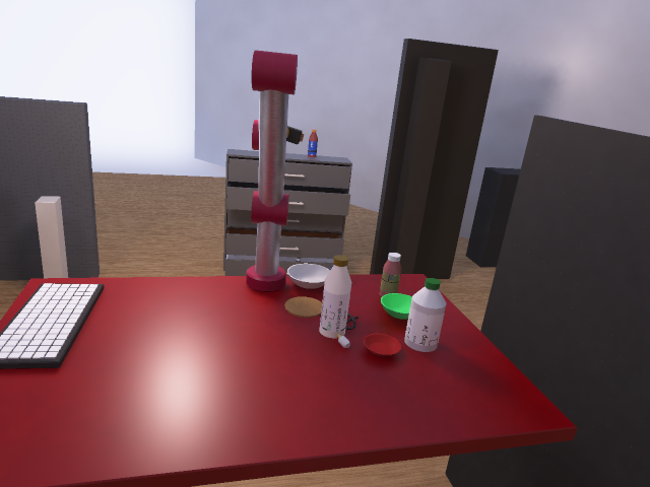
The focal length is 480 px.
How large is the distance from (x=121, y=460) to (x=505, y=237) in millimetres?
1139

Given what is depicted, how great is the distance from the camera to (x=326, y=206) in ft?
9.59

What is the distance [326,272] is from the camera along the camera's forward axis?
1246 millimetres

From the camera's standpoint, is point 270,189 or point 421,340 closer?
point 421,340

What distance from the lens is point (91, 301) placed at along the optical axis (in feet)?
3.31

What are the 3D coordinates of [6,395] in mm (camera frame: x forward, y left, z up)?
(747, 498, -238)

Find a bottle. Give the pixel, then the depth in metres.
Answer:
[391, 275], 1.171 metres

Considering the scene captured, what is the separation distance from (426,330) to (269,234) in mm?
421

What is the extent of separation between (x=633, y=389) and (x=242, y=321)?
0.82m

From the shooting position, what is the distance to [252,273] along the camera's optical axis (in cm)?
117.2

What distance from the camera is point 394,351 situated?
0.96 m

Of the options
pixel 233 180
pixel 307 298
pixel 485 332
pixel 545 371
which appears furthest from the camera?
pixel 233 180

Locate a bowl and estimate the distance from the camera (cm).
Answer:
(382, 344), 98.7 cm

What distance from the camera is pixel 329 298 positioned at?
0.97 m

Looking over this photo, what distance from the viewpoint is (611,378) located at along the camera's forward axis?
1.04 meters

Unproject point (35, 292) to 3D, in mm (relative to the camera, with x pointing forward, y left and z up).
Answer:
(1022, 620, -105)

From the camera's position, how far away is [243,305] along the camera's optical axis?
1088 mm

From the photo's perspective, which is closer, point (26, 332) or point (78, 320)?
point (26, 332)

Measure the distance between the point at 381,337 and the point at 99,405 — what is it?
537mm
